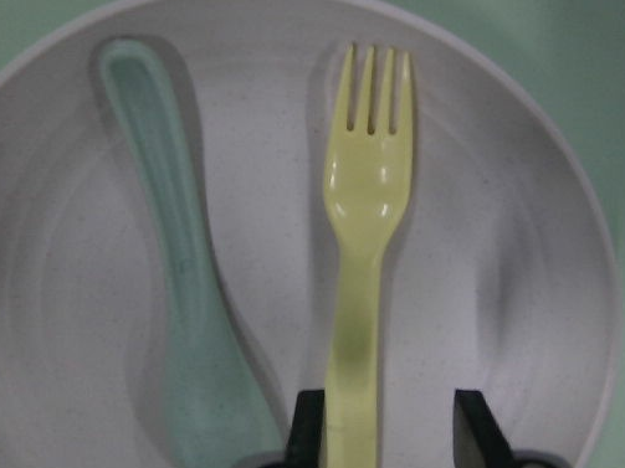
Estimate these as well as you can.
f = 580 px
### How far away from the viewer does the fork located at column 363, row 232 sit? Round it.
~16 cm

### Checking: how far is the fork located at column 363, row 232 from point column 41, row 425? Round it.
~11 cm

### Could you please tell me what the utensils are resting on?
They are resting in a round, pale grey or whitish dish.

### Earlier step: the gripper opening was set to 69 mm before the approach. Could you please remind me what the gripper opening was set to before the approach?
69 mm

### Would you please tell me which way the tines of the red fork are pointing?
The fork is actually yellow rather than red, and its tines point toward the top of the photo.

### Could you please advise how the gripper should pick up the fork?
Close the jaws gently on either side of its narrow handle, keeping clear of the tines.

### Point column 492, row 217 is how far from the camera? Round it.
~17 cm

### Which is further off, point column 305, row 412 or point column 223, row 215?
point column 223, row 215

